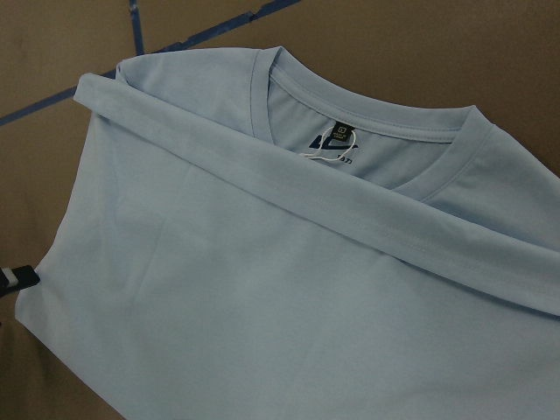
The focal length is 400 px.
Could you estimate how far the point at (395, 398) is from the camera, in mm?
292 millimetres
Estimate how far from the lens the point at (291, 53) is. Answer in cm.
34.1 centimetres
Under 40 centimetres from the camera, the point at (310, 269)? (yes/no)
yes
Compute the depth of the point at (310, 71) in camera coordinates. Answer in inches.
13.1 inches
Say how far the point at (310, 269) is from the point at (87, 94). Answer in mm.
288 millimetres
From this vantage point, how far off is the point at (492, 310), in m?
0.273 metres
